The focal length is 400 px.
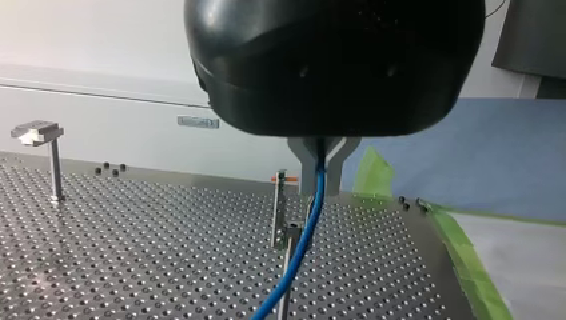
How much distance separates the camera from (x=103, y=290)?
41.1cm

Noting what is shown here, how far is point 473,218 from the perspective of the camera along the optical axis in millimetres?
690

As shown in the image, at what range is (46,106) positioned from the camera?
1.181 meters

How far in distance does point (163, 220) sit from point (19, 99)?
0.911 meters

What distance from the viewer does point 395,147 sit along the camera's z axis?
985mm

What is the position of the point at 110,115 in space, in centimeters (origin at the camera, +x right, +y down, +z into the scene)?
(-51.4, -16.7, 118.0)

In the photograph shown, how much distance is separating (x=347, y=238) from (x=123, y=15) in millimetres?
1150

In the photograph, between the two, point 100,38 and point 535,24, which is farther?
point 100,38

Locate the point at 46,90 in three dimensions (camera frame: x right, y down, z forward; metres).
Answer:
(-0.694, -0.238, 1.169)

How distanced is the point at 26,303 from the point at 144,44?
1.138 m

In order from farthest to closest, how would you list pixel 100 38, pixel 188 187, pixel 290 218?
pixel 100 38 > pixel 188 187 > pixel 290 218

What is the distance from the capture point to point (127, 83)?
1.288 meters

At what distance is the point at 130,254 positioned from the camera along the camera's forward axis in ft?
1.563

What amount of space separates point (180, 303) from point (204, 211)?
21.1cm

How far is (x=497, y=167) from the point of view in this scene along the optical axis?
89.5 centimetres

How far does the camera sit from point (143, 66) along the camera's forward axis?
54.20 inches

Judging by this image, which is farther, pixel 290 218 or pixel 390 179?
pixel 390 179

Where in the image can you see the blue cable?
(303,239)

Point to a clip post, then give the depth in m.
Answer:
[276, 207], 0.304 m
